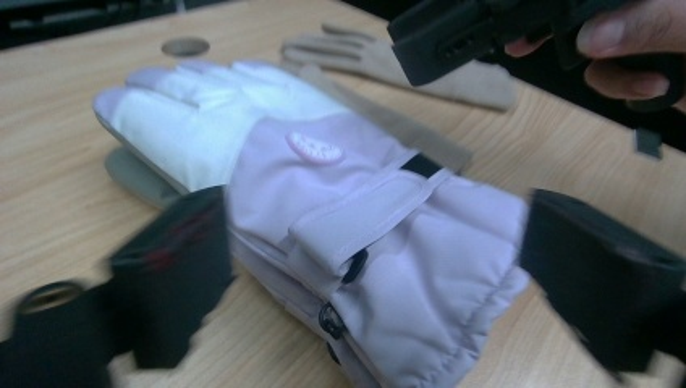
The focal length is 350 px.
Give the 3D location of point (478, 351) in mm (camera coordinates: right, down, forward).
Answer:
(47, 55, 121)

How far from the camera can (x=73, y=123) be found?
276 mm

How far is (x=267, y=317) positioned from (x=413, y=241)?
0.092 metres

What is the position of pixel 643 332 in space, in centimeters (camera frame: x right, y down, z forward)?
(5.5, 2.5, 6.4)

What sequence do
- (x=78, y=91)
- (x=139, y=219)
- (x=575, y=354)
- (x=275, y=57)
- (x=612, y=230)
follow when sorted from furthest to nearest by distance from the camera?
1. (x=275, y=57)
2. (x=78, y=91)
3. (x=139, y=219)
4. (x=575, y=354)
5. (x=612, y=230)

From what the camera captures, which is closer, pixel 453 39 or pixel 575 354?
pixel 453 39

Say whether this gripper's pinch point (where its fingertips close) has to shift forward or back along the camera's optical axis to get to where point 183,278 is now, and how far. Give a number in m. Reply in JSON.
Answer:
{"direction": "back", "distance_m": 0.047}

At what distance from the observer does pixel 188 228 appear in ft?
0.228

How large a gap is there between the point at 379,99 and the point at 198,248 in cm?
29.9

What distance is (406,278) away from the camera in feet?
0.446

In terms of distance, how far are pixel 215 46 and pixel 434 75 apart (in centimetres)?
30.8

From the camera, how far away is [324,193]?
159mm

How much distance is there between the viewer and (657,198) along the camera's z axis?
0.282 metres

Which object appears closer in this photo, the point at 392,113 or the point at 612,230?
the point at 612,230

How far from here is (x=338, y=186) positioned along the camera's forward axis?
16.4 centimetres

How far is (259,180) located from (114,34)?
355mm

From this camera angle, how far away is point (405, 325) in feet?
0.414

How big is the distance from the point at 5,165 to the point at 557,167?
417mm

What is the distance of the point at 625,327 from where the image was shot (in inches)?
2.54

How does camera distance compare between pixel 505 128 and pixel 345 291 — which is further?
pixel 505 128

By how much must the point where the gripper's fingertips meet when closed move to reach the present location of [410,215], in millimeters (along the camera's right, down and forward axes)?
(19, 2, 37)

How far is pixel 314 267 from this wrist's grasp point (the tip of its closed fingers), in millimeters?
40

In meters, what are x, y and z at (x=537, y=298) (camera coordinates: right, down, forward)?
(0.116, 0.062, 0.208)

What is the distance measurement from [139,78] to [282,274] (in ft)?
0.495

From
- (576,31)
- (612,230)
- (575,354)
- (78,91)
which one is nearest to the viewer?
(612,230)

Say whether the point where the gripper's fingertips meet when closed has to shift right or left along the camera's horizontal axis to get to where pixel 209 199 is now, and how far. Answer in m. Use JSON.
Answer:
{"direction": "left", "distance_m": 0.040}

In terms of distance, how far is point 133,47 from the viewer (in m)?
0.369
